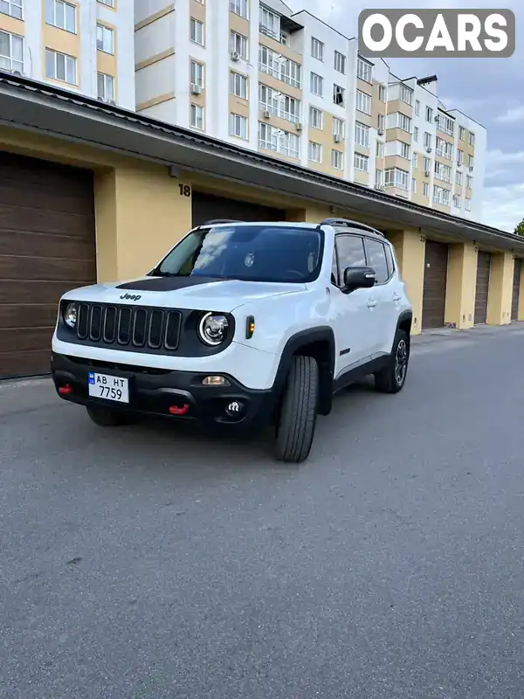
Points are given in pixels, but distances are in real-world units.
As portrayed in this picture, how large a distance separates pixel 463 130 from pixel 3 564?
229 ft

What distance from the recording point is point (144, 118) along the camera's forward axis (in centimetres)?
661

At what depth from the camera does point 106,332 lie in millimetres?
3701

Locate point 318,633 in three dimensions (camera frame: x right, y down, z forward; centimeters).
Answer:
(22, 113, 209)

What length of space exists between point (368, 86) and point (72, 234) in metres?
46.8

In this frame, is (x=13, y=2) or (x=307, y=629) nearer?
(x=307, y=629)

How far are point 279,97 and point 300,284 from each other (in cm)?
3916

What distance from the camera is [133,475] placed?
369 centimetres

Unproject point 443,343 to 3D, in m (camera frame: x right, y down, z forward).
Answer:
(4.65, -0.15, 13.52)

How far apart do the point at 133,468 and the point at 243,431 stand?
0.92m

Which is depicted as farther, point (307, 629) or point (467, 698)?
point (307, 629)

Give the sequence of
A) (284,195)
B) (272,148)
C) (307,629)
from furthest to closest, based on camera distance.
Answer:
(272,148) → (284,195) → (307,629)

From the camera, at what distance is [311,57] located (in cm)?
4116

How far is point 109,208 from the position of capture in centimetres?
755

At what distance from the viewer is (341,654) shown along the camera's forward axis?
6.49ft

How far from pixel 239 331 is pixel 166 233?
5.40m

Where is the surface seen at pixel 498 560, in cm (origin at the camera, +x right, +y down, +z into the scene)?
(121, 108, 271)

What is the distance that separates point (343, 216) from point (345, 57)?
38.8m

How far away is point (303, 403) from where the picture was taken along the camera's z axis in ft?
12.7

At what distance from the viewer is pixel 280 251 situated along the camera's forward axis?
466 centimetres

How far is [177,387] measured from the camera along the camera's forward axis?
3346 mm

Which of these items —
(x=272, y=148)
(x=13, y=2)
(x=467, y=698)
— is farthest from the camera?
(x=272, y=148)

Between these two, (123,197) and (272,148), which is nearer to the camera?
(123,197)
